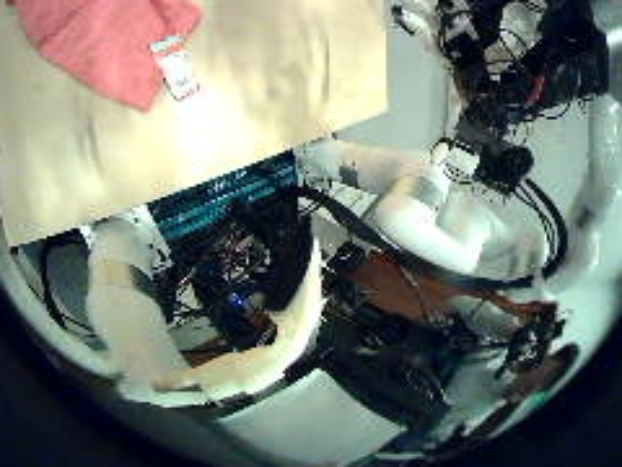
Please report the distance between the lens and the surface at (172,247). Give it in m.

0.369 meters.

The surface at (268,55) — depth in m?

0.227 meters.

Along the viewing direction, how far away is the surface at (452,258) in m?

0.273 meters.

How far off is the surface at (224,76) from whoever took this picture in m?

0.210 meters.

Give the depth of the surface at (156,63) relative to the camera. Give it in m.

0.136 meters.

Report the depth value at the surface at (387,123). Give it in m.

0.995 meters.

